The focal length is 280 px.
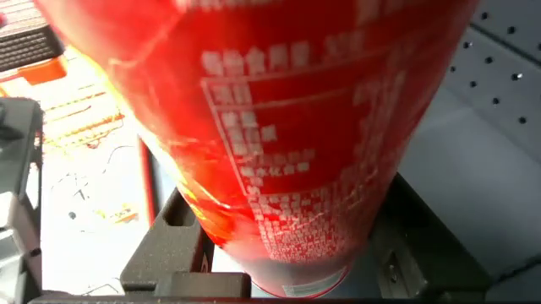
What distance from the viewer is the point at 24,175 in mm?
385

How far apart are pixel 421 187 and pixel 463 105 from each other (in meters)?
0.084

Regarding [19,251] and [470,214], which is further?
[19,251]

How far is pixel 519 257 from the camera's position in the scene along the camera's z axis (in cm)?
17.9

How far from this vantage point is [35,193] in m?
0.399

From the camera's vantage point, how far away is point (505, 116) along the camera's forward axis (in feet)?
0.688

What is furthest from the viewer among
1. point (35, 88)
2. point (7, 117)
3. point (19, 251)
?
point (35, 88)

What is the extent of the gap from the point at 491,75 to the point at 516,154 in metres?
0.065

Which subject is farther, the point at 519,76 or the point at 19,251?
the point at 19,251

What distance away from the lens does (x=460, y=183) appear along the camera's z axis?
0.689 feet

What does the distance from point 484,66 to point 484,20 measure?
1.28 inches

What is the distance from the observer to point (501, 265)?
0.177 m

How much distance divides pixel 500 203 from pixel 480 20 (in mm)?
132

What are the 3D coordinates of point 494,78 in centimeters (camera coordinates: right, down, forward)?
(16.5, -5.4, 20.5)

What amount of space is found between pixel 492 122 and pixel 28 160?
1.850 ft

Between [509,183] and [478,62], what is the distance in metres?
0.094

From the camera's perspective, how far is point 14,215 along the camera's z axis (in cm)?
34.5

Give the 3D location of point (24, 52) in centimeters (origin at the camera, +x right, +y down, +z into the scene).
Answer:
(-50.3, -20.2, 55.9)

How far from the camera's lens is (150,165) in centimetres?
23.5

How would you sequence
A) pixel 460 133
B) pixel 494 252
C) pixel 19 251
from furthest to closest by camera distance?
pixel 19 251, pixel 460 133, pixel 494 252

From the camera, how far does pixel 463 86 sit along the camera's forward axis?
0.228 m

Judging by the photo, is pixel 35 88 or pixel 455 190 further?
pixel 35 88

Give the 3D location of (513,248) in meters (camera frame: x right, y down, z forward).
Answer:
(0.159, 0.064, 0.182)
